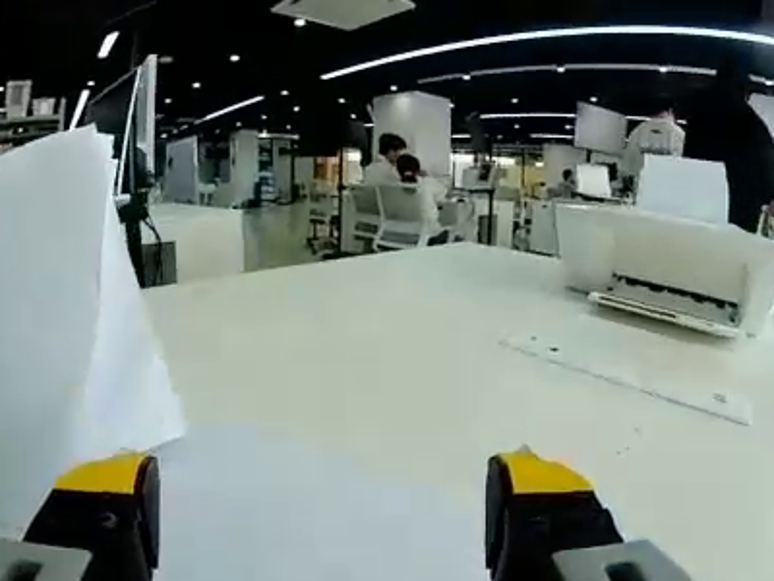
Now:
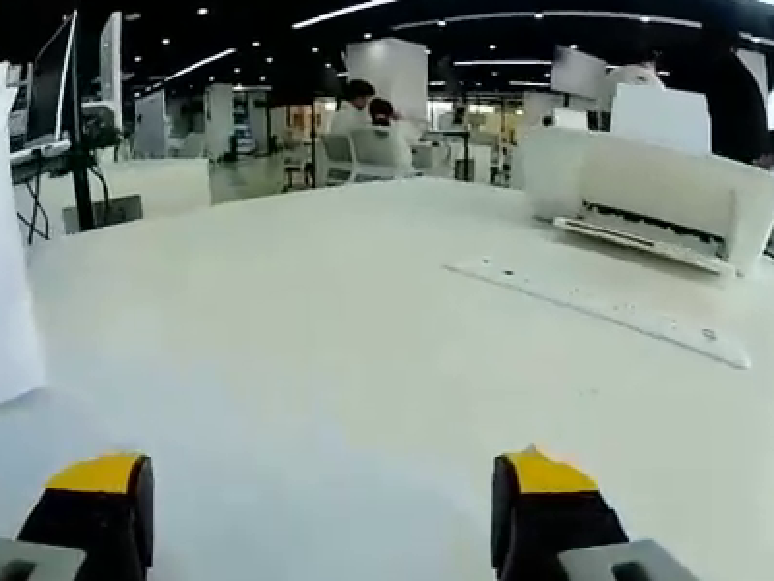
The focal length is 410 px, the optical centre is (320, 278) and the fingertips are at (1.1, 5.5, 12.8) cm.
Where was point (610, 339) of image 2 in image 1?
[637, 407]
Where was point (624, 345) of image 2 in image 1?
[648, 412]
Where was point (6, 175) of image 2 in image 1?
[117, 244]
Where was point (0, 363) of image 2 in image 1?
[117, 419]
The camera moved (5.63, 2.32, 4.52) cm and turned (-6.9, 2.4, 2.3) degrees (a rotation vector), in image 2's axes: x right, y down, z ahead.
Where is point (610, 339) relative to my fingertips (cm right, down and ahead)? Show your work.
In image 1: (637, 407)
Lens distortion: too large to triangulate
Depth ≈ 23.3 cm
Right of the camera ≈ 20.4 cm
Down from the camera ≈ 4.3 cm
Offset = (right, down, depth) − fingertips = (20.4, 4.3, 23.3) − (1.1, 5.5, 12.8) = (19.3, -1.2, 10.5) cm
Between the fingers? no
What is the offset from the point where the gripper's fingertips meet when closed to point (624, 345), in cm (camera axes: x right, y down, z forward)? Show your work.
In image 1: (648, 412)
Lens distortion: too large to triangulate
Depth ≈ 22.2 cm
Right of the camera ≈ 20.9 cm
Down from the camera ≈ 4.6 cm
Offset = (right, down, depth) − fingertips = (20.9, 4.6, 22.2) − (1.1, 5.5, 12.8) = (19.8, -0.9, 9.4) cm
Between the fingers? no
